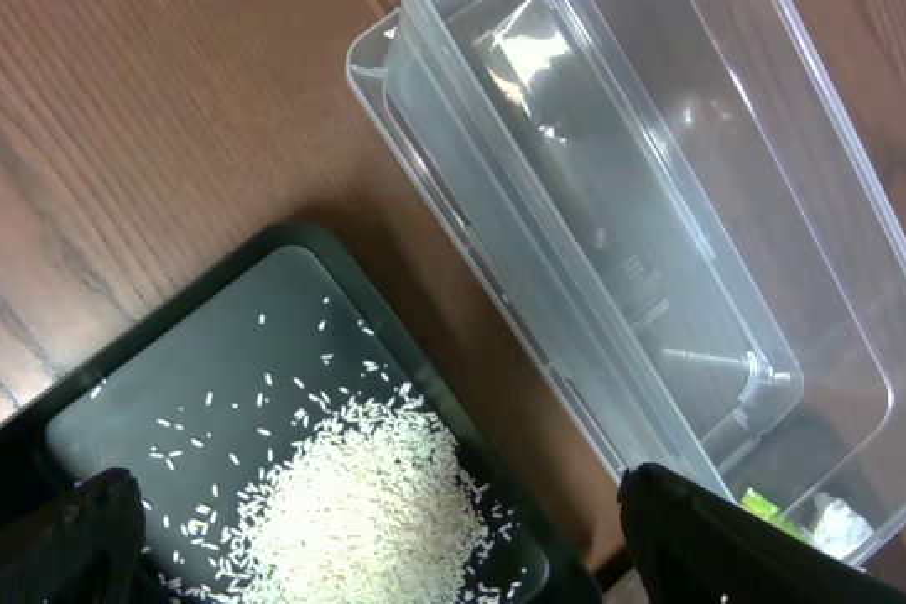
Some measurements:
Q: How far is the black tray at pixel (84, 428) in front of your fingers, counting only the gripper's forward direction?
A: 5.4 inches along the approach axis.
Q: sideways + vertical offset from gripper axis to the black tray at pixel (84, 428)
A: The gripper should go 5.6 inches left and 3.8 inches down.
